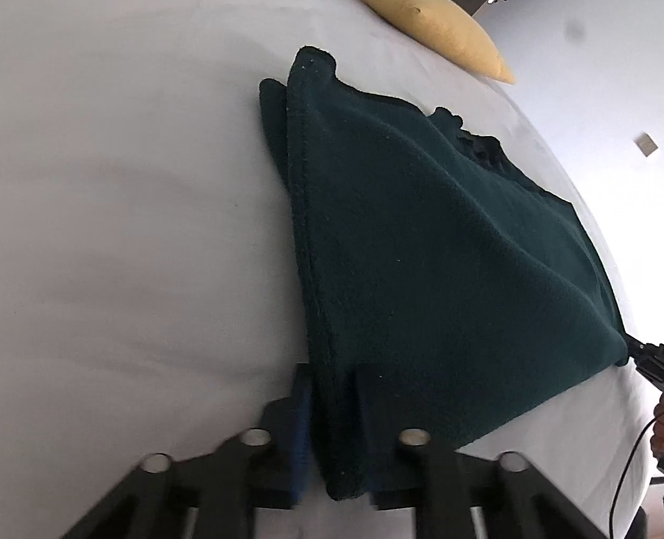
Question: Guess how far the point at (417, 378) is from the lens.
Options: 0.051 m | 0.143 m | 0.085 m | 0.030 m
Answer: 0.143 m

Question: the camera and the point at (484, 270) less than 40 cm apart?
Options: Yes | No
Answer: Yes

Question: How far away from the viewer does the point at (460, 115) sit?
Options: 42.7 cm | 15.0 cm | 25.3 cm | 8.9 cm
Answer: 42.7 cm

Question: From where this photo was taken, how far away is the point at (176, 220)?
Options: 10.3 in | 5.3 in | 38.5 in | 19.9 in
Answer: 5.3 in

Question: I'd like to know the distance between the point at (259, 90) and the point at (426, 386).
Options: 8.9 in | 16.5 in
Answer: 8.9 in

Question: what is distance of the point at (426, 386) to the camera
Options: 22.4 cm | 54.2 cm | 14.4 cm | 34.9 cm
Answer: 14.4 cm

